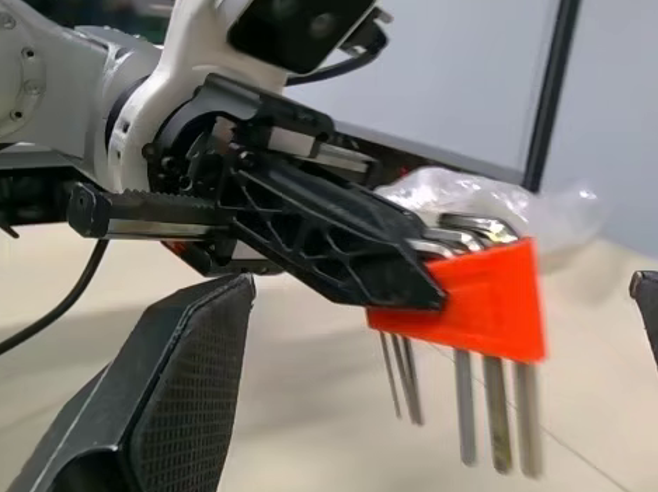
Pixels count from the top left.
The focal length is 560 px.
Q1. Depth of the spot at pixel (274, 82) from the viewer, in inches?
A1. 7.5 in.

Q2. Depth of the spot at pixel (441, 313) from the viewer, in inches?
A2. 4.9 in.

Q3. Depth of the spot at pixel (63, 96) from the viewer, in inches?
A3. 7.8 in.

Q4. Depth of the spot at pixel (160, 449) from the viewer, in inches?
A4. 2.5 in.

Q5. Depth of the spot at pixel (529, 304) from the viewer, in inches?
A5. 4.5 in.

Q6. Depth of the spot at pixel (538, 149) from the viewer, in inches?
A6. 35.1 in.

